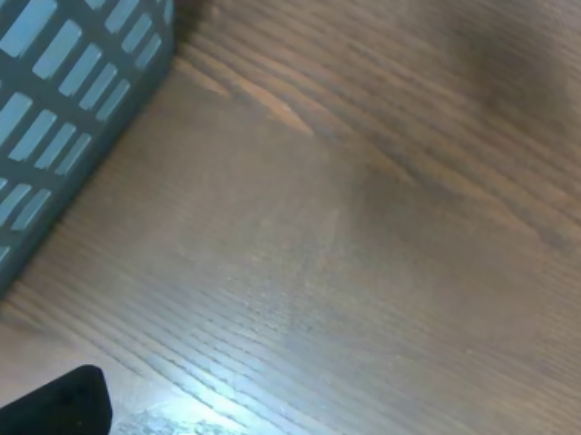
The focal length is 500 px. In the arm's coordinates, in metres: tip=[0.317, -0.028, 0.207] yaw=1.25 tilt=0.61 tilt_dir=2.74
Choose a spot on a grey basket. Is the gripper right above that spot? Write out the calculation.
Grey basket: pixel (9, 34)
Where the gripper would land: (321, 327)
Offset right in the image ~ -0.116 m
Offset up in the image ~ 0.110 m
Image right, in the arm's axes = (cos(yaw), sin(yaw)) = (cos(1.25), sin(1.25)) = (0.315, 0.949)
Image up, in the arm's axes = (-sin(yaw), cos(yaw)) = (-0.949, 0.315)
Move = offset right * image right + offset up * image up = -0.116 * (0.315, 0.949) + 0.110 * (-0.949, 0.315) = (-0.141, -0.075) m
New position = tip + move = (0.317, -0.028) + (-0.141, -0.075) = (0.176, -0.103) m
Distance to move = sqrt((-0.141)**2 + (-0.075)**2) = 0.160 m
Lined up (within 0.02 m)? 0.160 >= 0.02, so no
